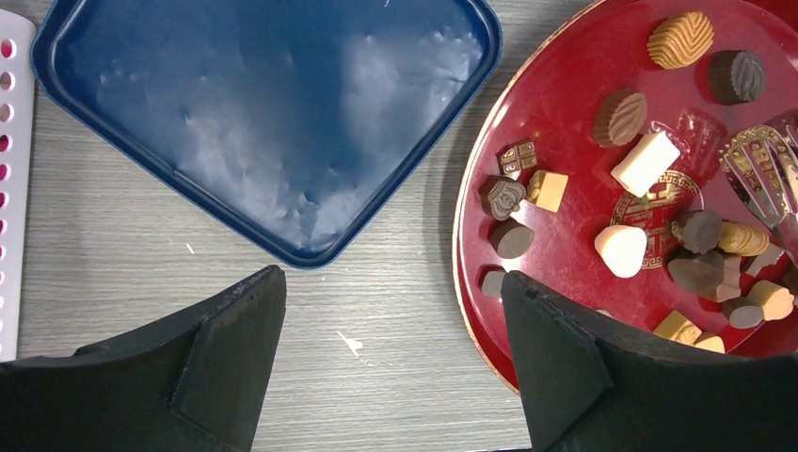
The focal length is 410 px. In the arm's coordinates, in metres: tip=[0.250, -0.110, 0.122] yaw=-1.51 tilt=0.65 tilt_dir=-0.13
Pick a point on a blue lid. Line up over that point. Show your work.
Blue lid: at (263, 113)
Where the gripper would land: (369, 219)
Offset right in the image ~ -0.058 m
Offset up in the image ~ 0.062 m
Image right, in the arm's axes = (cos(yaw), sin(yaw)) = (cos(-1.51), sin(-1.51)) = (0.061, -0.998)
Image up, in the arm's axes = (-sin(yaw), cos(yaw)) = (0.998, 0.061)
Move = offset right * image right + offset up * image up = -0.058 * (0.061, -0.998) + 0.062 * (0.998, 0.061) = (0.058, 0.062) m
Goal = tip + move = (0.250, -0.110) + (0.058, 0.062) = (0.308, -0.048) m
Distance to move = sqrt(0.058**2 + 0.062**2) = 0.085 m
Lined up to begin with (within 0.02 m)? 0.085 >= 0.02, so no
